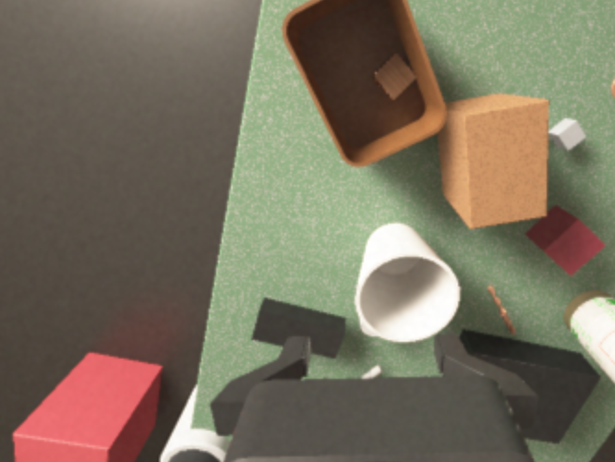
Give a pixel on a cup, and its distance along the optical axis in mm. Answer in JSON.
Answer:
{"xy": [405, 287], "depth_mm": 378}

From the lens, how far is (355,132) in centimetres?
34.9

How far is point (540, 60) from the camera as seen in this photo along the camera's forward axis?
30.7cm

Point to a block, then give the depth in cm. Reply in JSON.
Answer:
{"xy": [300, 322], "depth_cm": 40.9}

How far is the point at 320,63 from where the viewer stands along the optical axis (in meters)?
0.331

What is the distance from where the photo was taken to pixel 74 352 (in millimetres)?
1664

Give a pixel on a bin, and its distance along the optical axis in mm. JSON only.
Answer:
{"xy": [353, 60], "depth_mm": 326}

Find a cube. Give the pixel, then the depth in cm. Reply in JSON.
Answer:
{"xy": [394, 76], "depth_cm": 30.2}

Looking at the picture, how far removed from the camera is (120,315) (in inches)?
61.92

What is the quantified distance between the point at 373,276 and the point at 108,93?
46.56 inches

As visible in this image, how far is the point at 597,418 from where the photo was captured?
0.455 meters

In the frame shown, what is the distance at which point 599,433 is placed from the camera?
18.29 inches

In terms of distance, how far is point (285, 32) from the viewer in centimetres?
26.3

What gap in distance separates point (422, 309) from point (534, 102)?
0.199 metres

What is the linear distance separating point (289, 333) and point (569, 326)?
12.63 inches

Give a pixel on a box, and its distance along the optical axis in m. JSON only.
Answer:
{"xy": [495, 158], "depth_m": 0.253}

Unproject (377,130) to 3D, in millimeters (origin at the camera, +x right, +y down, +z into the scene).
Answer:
(68, -94, 345)

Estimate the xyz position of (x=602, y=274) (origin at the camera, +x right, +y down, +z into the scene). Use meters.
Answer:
(0.335, 0.049, 0.376)
